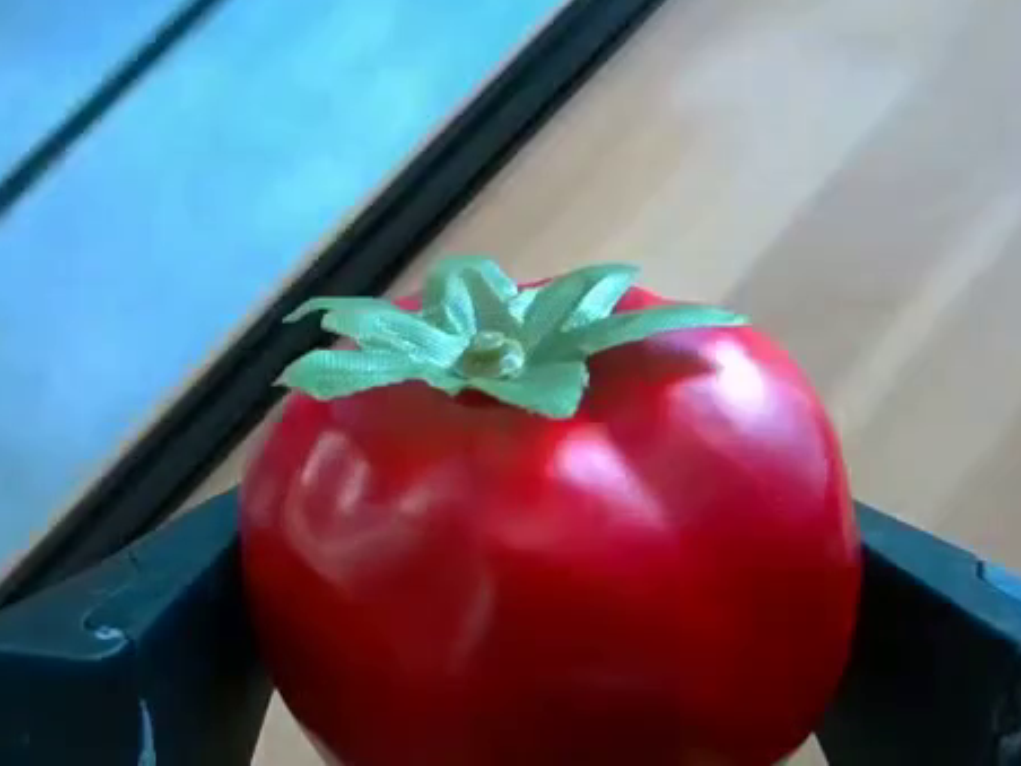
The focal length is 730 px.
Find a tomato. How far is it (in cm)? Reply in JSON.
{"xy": [556, 586], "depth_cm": 6.4}
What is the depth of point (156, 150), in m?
1.437
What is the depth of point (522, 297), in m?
0.087
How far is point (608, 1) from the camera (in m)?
0.289
